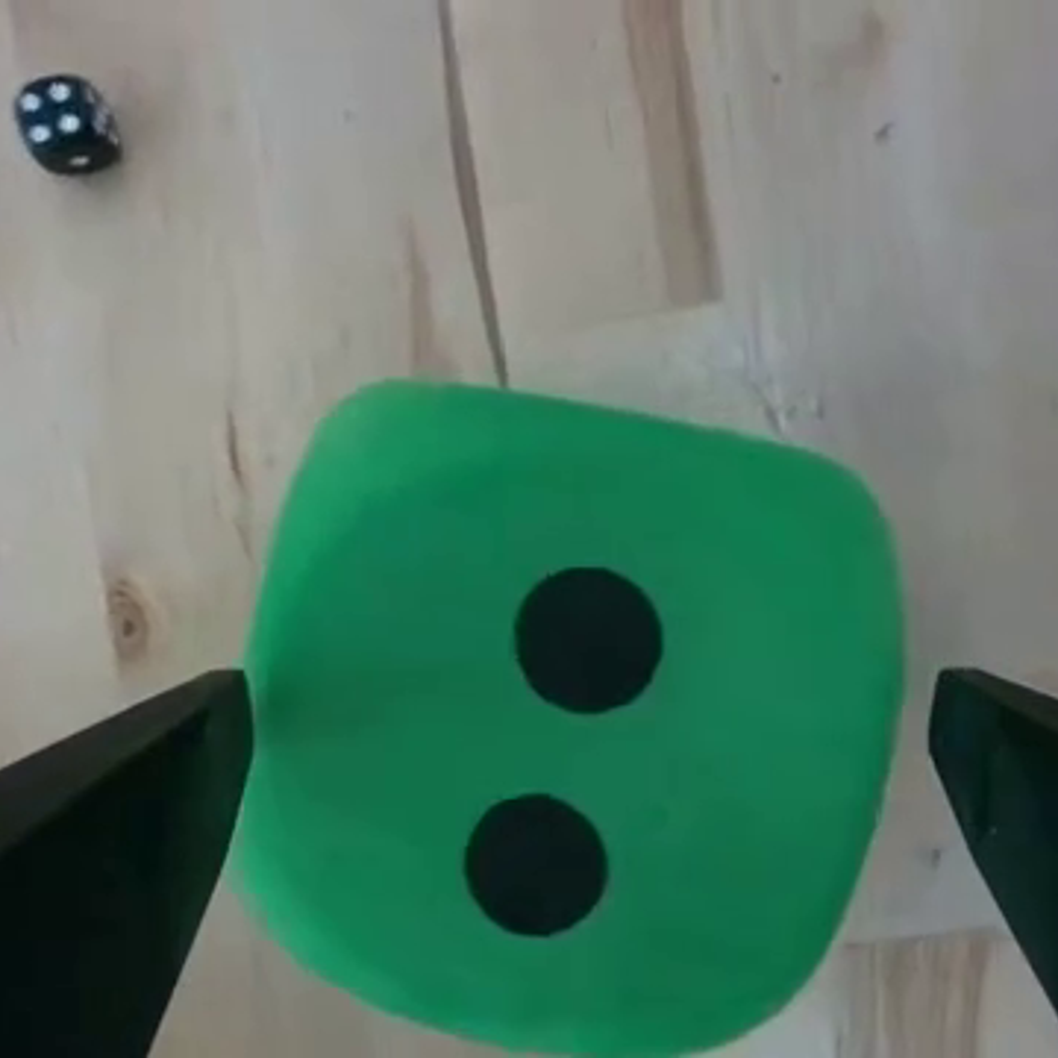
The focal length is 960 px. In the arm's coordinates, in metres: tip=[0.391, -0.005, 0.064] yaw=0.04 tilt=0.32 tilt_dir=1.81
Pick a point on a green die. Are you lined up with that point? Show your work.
Green die: pixel (562, 756)
Spot straight below the gripper: (599, 703)
Error right in the image ≈ -0.004 m
Error up in the image ≈ -0.005 m
Image right, in the arm's axes = (cos(yaw), sin(yaw)) = (cos(0.04), sin(0.04)) = (0.999, 0.040)
Image up, in the arm's axes = (-sin(yaw), cos(yaw)) = (-0.040, 0.999)
Move = error right × image right + error up × image up = -0.004 × (0.999, 0.040) + (-0.005) × (-0.040, 0.999) = (-0.004, -0.005) m
New position = tip + move = (0.391, -0.005) + (-0.004, -0.005) = (0.387, -0.010) m
Length of the move = √((-0.004)² + (-0.005)²) = 0.006 m
Lined up (within 0.02 m)? 0.006 < 0.02, so yes
